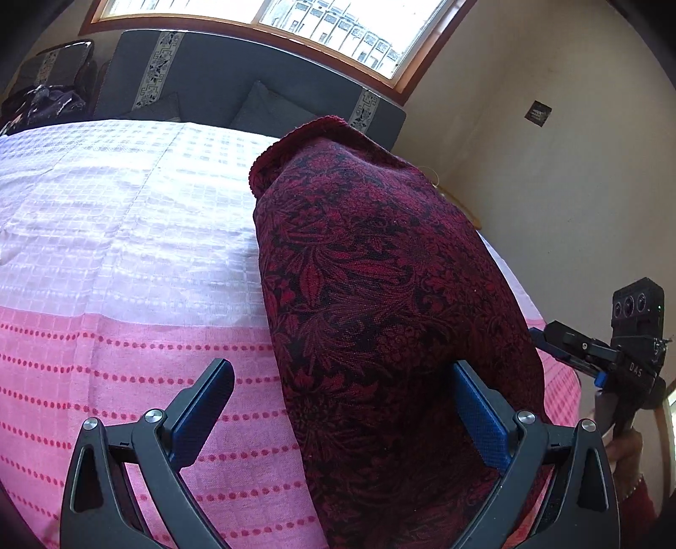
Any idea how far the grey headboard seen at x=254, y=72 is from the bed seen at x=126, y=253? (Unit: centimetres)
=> 103.8 cm
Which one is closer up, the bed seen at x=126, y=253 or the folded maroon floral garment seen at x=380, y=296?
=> the folded maroon floral garment
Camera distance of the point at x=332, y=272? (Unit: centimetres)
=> 12.7 cm
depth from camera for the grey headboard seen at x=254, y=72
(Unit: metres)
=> 0.752 m
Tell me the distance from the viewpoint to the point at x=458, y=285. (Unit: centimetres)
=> 14.6 cm
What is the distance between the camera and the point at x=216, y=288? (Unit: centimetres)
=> 19.2 cm
